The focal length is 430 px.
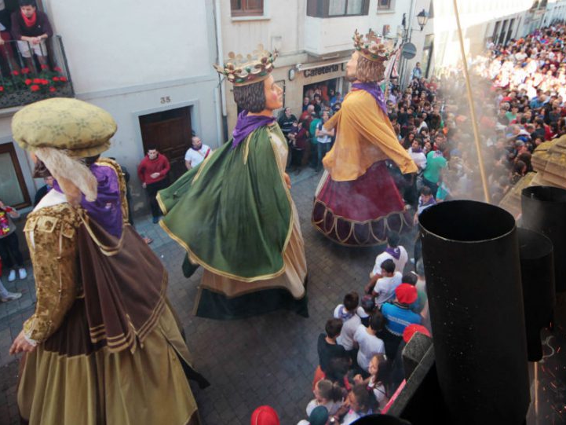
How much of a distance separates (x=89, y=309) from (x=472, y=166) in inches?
208

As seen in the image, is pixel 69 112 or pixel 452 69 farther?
pixel 452 69

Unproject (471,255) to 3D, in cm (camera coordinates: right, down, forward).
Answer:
(46, 11, 102)

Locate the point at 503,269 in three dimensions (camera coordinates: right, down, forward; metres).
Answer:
(0.56, 0.15, 1.06)

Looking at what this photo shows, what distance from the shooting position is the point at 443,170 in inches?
261

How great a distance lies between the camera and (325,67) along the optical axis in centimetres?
1124

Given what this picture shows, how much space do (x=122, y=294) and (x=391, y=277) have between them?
2567 mm

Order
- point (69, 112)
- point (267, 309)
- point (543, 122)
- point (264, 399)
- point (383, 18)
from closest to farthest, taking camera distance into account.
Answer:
1. point (69, 112)
2. point (264, 399)
3. point (267, 309)
4. point (543, 122)
5. point (383, 18)

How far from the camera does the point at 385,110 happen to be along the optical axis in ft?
18.3

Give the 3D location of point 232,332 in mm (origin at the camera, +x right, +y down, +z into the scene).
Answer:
(-593, 1443, 5174)

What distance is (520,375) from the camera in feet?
4.09

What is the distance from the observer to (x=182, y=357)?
3.82 meters

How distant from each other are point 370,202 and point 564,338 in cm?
351

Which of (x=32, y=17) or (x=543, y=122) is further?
(x=543, y=122)

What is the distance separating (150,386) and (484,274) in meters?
3.15

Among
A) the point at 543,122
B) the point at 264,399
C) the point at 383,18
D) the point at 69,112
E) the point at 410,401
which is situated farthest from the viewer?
the point at 383,18

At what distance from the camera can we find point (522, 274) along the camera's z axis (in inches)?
64.9

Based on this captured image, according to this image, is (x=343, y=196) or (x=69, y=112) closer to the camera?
(x=69, y=112)

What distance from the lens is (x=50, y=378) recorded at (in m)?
3.27

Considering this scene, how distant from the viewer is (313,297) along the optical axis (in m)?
5.72

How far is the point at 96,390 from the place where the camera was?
328 cm

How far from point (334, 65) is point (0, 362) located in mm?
9776

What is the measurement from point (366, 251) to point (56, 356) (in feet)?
14.7
